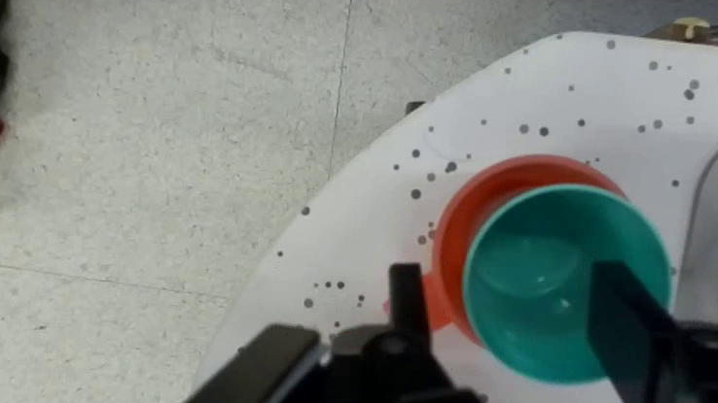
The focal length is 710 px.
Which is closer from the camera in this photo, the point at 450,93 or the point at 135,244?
the point at 450,93

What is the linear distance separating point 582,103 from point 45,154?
739 millimetres

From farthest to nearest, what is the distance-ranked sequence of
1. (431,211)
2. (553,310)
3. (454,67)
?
(454,67), (431,211), (553,310)

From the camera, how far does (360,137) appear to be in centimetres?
79.5

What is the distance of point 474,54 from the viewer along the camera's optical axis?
78.0 cm

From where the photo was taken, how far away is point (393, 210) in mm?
234

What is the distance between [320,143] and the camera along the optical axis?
80.0 cm

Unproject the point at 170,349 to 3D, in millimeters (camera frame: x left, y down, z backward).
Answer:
(215, 170, -826)

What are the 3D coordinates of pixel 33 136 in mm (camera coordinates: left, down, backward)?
(366, -73, -830)

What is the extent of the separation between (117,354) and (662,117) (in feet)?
2.439

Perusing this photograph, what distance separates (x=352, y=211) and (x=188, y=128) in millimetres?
613

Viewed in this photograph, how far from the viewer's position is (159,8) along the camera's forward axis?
2.654ft

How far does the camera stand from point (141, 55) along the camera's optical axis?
2.670ft

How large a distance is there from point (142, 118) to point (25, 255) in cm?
21.0

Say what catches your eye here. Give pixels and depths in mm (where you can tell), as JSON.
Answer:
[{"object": "orange mug", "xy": [456, 218]}, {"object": "light blue cup", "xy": [537, 335], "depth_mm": 200}]

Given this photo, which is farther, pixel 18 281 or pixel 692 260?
pixel 18 281

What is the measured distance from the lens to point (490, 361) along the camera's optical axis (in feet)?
0.776

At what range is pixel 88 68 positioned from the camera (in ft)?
2.691
